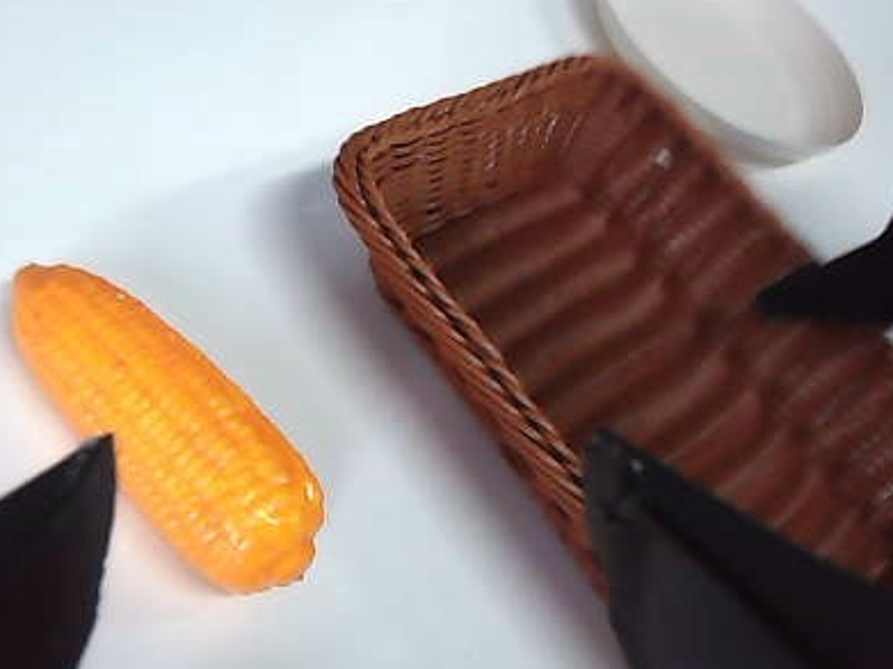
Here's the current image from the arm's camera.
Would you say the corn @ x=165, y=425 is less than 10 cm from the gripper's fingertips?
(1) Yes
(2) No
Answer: (2)
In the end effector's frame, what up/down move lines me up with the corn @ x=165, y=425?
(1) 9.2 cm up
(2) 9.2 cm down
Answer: (2)
